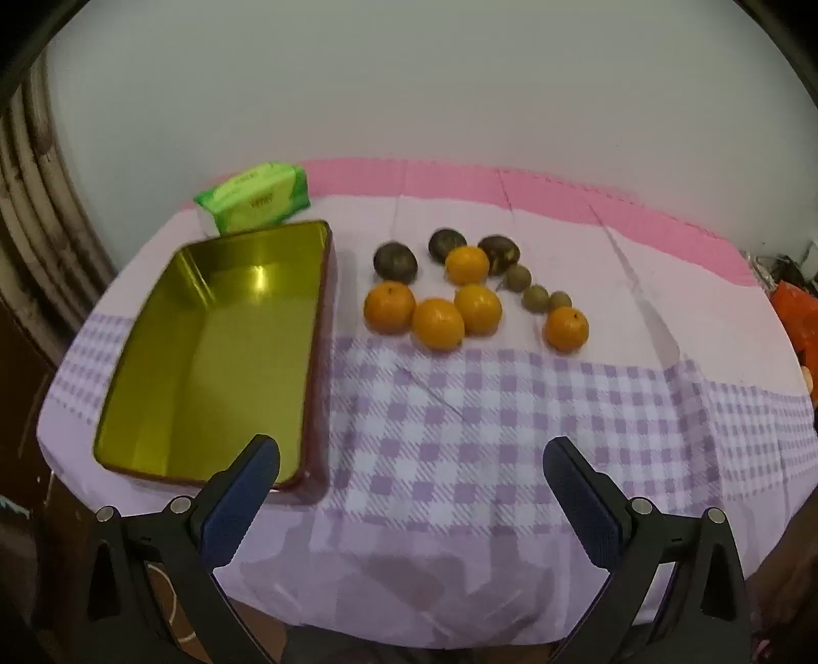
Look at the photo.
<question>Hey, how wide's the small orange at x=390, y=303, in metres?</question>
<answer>0.041</answer>
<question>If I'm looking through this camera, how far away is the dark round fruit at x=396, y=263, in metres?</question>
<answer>0.277</answer>
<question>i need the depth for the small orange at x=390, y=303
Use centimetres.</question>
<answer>24.3</answer>
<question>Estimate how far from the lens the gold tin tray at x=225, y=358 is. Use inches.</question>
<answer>9.8</answer>
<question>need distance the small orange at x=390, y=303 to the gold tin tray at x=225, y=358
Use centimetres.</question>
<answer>15.7</answer>
